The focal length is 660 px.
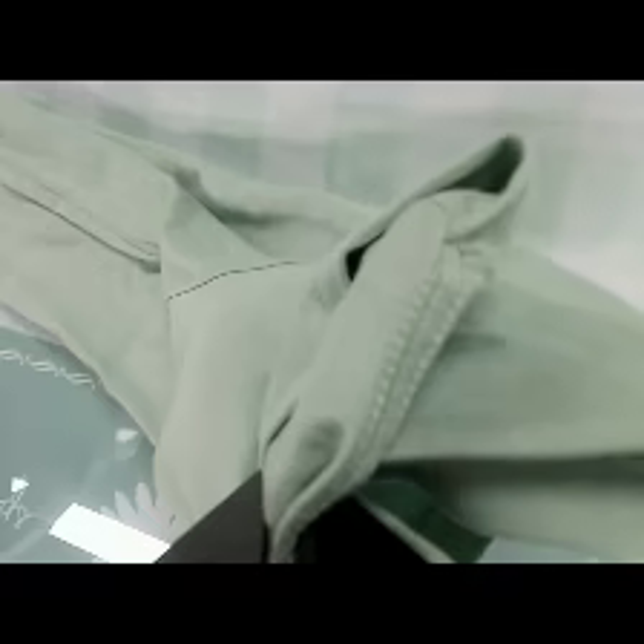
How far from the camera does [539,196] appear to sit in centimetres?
30.0

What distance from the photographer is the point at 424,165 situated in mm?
326

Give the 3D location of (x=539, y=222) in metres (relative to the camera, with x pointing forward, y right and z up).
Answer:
(0.302, 0.119, 0.062)

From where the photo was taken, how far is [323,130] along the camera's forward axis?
34.9 centimetres

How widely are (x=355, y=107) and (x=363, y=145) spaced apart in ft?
0.064

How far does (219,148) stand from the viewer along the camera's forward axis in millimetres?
380

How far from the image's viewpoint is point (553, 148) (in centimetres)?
29.4

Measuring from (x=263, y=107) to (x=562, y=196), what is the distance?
16.6 cm

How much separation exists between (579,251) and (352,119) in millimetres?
131

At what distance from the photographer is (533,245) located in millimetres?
305

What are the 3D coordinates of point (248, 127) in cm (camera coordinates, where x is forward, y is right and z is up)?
(37.0, -1.7, 12.9)

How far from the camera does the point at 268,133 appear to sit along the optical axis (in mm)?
364

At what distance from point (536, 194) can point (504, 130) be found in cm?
3.3

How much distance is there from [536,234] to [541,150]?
0.121 ft

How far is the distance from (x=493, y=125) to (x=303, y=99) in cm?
10.2

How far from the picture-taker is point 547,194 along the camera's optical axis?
29.8cm

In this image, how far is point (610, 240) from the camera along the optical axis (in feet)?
0.946

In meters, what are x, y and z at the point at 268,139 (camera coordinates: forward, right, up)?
(0.365, -0.006, 0.121)
